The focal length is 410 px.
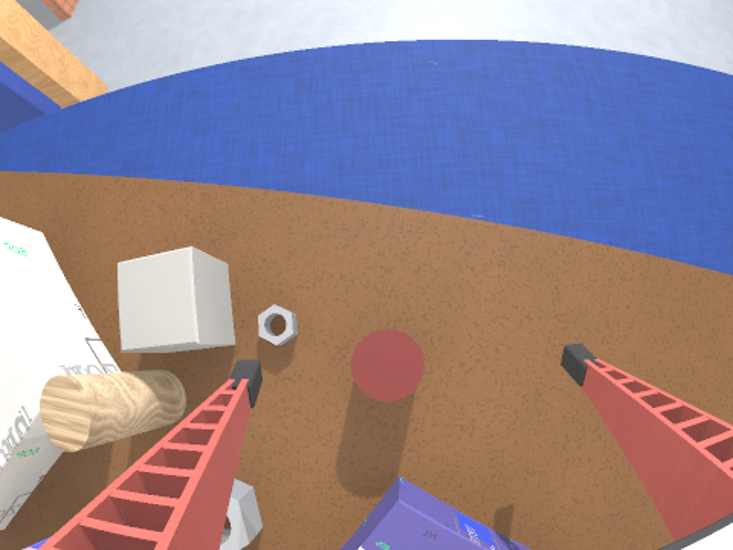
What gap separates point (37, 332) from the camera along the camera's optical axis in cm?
14.8

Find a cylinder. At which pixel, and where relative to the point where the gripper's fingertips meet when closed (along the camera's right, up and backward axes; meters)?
(109, 407), offset (-0.114, -0.019, 0.005)

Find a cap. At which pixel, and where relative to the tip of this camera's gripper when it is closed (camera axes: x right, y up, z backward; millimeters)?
(387, 365), offset (-10, -4, -21)

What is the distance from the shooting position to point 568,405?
0.172 metres

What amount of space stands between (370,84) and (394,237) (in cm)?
8.8

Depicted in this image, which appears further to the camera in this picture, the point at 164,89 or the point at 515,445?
the point at 164,89

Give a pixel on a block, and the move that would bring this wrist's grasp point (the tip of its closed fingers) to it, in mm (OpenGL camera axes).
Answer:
[174,303], offset (-95, 19, -21)

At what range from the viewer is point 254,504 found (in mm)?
171

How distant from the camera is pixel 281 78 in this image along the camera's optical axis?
0.214m

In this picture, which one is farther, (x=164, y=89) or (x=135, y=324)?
(x=164, y=89)

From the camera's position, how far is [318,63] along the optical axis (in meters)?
0.213

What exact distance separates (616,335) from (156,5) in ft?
5.668

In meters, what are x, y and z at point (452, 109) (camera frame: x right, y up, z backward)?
(0.046, 0.087, -0.202)

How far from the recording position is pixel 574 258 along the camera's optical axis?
0.183 meters

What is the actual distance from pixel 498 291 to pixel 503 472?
0.280 ft

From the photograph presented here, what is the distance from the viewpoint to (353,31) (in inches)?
42.37

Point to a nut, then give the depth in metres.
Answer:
[269, 318], 0.186 metres

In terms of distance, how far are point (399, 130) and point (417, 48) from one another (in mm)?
58

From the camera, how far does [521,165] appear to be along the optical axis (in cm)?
19.4

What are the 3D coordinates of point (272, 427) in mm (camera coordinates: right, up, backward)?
(-44, -72, -181)
